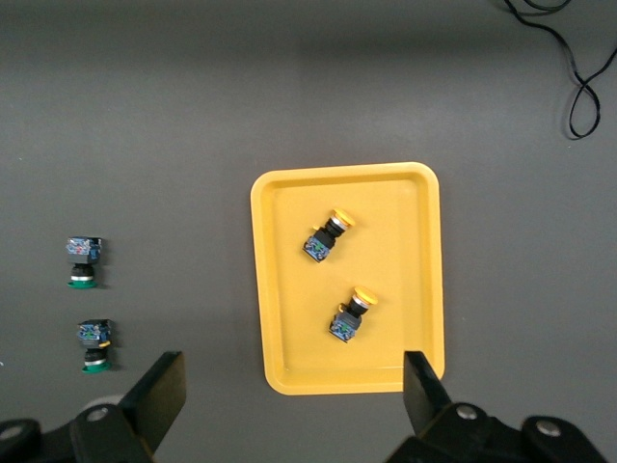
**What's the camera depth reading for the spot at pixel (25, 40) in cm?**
Its depth is about 56.7 cm.

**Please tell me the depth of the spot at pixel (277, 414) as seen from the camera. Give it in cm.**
Depth: 59.9 cm.

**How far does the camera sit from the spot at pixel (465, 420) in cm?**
It's 10.1 cm away.

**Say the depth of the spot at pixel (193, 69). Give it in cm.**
Looks like 55.5 cm.

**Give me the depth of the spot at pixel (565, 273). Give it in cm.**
Close to 54.8 cm.

